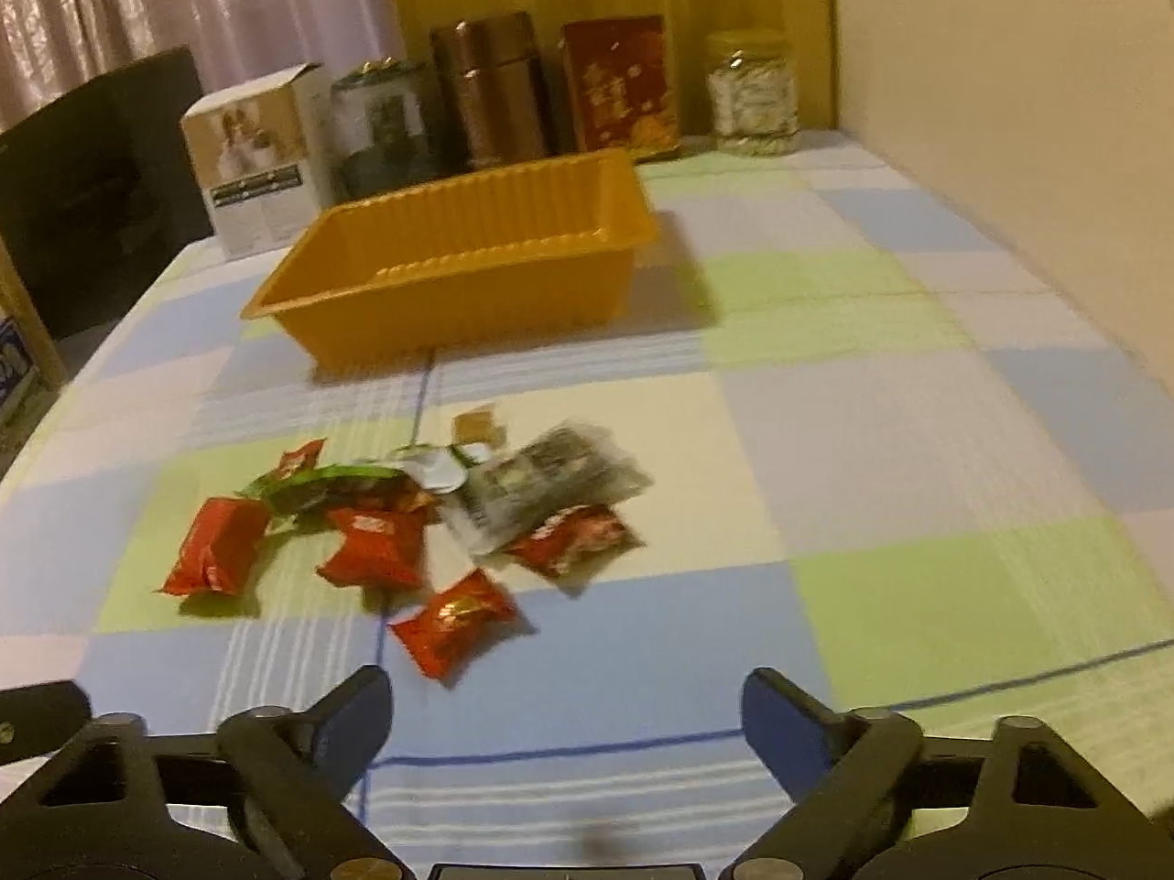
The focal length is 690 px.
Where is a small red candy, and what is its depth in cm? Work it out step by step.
Position in the image: (459, 618)
Edges: (412, 660), (507, 590)
Size in pixels = sqrt((507 - 412)^2 + (660 - 590)^2) = 118 px
Actual size ≈ 4.7 cm
Distance from the camera = focal length * actual size / size in pixels = 690 * 4.7 / 118 = 27.5 cm
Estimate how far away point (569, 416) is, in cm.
36.8
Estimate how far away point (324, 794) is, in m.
0.07
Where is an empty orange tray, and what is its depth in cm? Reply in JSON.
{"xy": [468, 284], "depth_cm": 39.5}
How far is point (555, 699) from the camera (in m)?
0.24
